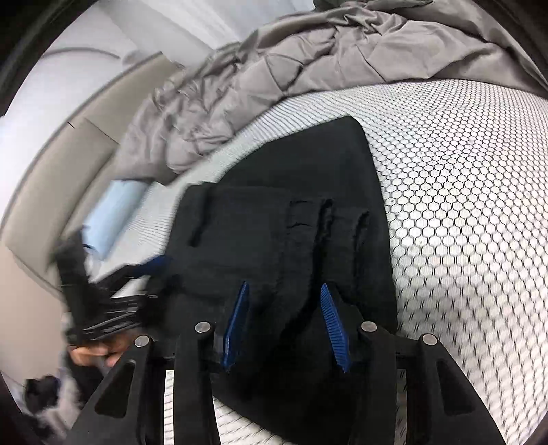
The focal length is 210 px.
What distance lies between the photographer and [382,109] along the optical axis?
23.6cm

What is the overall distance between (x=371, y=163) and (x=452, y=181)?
0.263ft

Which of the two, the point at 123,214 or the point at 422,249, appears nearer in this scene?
the point at 422,249

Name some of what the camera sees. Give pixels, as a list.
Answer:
- pants (301,240)
- beige bed surround (69,154)

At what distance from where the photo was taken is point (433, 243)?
0.413ft

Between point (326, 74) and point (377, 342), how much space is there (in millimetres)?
454

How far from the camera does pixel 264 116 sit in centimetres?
44.4

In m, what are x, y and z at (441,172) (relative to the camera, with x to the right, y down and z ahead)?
(0.147, -0.058, 0.146)

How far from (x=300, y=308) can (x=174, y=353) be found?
88 millimetres

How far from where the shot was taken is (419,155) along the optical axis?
169mm

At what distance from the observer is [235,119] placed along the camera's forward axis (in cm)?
45.6

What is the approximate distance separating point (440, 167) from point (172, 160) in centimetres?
62.3

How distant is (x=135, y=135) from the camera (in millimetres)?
656

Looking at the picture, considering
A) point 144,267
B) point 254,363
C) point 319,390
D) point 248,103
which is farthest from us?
point 248,103

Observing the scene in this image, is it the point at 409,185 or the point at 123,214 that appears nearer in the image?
the point at 409,185

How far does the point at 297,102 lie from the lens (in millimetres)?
395

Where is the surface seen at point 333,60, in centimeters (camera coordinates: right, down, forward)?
(10.7, -35.2, 31.0)

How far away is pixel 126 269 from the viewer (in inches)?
9.85
